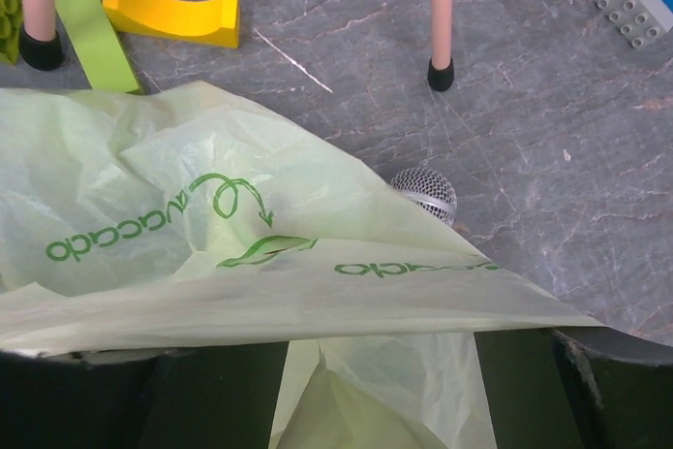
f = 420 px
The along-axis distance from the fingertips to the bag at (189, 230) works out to six centimetres.
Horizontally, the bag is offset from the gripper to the left.
